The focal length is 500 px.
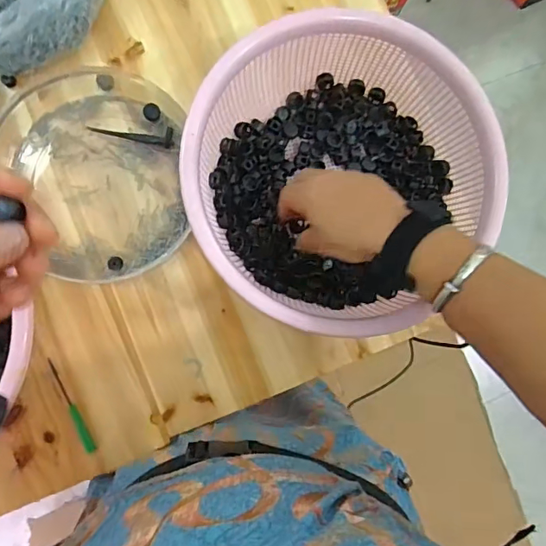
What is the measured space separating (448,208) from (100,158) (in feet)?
1.160

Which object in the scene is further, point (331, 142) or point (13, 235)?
point (331, 142)

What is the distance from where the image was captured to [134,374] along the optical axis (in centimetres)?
49.3

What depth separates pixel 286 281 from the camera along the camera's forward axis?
47.8 centimetres

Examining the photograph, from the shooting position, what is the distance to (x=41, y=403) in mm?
483

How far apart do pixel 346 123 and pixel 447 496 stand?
4.534ft

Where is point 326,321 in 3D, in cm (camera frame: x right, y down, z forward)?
(4.6, 4.2, 42.4)

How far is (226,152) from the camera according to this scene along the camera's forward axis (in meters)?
0.484

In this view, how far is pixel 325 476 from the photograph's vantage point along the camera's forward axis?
13.76 inches

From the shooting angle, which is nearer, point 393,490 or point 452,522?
point 393,490

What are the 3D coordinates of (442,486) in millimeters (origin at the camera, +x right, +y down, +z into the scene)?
(521, 656, 1523)

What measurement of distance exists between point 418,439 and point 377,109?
1.353 metres

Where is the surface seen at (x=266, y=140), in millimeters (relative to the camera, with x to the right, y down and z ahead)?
(-7, -135, 503)

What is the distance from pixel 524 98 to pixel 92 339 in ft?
4.753

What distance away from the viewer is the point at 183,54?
52.1 cm

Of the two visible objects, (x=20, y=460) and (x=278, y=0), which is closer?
(x=20, y=460)

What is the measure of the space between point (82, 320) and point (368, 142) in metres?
0.341

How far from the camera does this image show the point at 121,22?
51.1 centimetres

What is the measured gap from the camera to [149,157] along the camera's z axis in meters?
0.501

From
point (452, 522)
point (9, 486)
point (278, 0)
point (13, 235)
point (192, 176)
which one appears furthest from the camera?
point (452, 522)

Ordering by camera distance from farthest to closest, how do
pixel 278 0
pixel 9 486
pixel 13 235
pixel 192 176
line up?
pixel 278 0 → pixel 9 486 → pixel 192 176 → pixel 13 235

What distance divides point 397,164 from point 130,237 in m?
0.281

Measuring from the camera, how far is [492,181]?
436 millimetres
